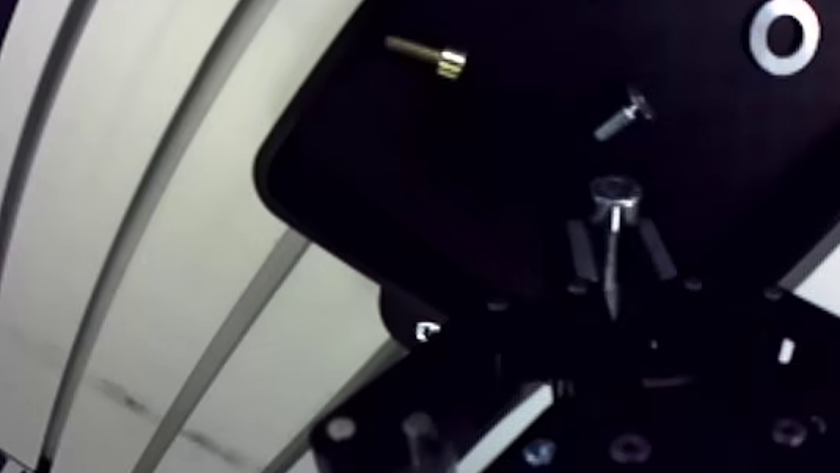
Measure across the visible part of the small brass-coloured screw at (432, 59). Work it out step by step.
True size ≈ 1.9 cm
Opposite edges: (390, 49), (462, 67)
Size in pixels = sqrt((462 - 390)^2 + (67 - 49)^2) = 74 px
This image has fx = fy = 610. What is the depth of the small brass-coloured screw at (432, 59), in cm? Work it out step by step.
Distance from the camera = focal length * true size / size in pixels = 610 * 1.9 / 74 = 15.7 cm
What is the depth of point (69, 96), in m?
0.154
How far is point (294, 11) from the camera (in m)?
0.152
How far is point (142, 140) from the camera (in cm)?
16.3
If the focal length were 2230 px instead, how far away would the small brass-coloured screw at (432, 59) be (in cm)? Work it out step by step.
Distance from the camera = focal length * true size / size in pixels = 2230 * 1.9 / 74 = 57.3 cm
